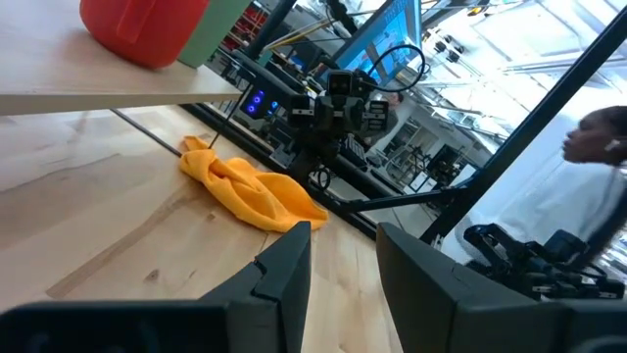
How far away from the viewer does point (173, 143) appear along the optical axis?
2.105ft

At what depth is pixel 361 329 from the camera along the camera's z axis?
0.51 metres

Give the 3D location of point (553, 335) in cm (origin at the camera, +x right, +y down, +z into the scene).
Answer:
(2.8, 1.8, 3.7)

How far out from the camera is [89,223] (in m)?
0.34

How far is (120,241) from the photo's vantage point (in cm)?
34.5

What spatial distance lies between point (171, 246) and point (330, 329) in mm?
251

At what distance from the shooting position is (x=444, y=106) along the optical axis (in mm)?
5186

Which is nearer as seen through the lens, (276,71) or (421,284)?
(421,284)

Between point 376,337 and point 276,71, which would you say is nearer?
point 376,337

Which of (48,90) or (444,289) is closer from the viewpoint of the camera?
(444,289)

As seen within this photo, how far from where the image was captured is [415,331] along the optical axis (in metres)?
0.07

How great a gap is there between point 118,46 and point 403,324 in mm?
321

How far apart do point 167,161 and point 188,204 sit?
118mm

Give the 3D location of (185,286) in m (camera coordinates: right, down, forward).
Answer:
(-0.144, 0.118, 0.349)

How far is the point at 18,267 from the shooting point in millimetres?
255

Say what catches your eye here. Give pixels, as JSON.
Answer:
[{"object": "person", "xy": [598, 147]}]

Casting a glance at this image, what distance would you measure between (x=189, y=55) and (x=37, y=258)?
1.006 ft

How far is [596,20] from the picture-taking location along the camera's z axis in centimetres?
363.6
